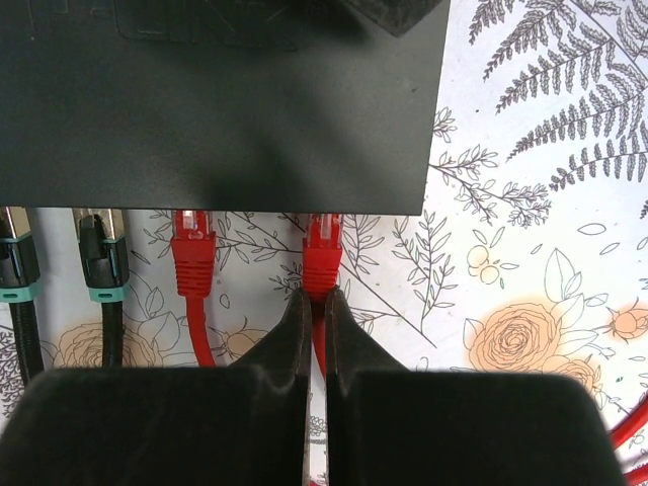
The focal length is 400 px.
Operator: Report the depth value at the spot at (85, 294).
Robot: 145 millimeters
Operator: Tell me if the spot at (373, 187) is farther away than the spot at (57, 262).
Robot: no
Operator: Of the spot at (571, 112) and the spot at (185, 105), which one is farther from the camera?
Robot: the spot at (571, 112)
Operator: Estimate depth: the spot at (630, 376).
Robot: 191 millimeters
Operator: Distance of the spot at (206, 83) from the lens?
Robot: 103 millimeters
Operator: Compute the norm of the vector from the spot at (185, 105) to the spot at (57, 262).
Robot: 81 millimeters
